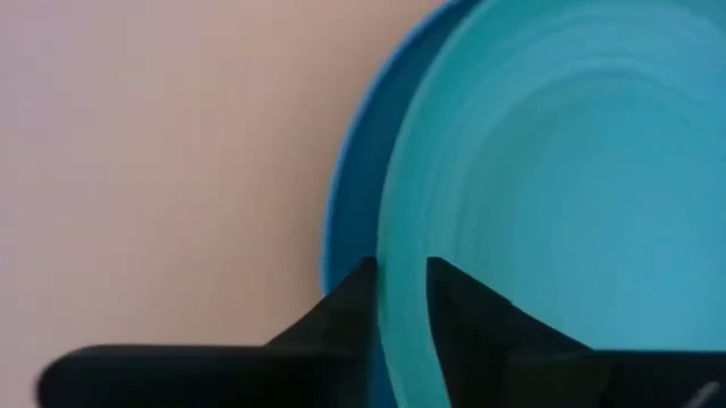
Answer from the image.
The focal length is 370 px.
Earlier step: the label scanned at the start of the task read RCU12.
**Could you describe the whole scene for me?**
A turquoise round dish overlaps a darker blue one against a plain, pale pinkish-beige surface. The black fingers of a gripper reach in from the bottom, on either side of the turquoise rim. The picture is a little blurry.

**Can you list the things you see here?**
Two round plate-like dishes, a pale surface, black gripper fingers

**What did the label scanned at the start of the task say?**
The label read RCU12.

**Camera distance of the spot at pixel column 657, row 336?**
Approx. 149 millimeters.

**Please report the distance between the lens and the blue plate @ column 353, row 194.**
Approx. 125 millimeters.

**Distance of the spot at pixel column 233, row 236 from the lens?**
Approx. 143 millimeters.

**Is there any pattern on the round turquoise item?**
Yes, it has faint curved rings that follow its rim.

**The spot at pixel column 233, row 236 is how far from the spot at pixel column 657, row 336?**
Approx. 176 millimeters.

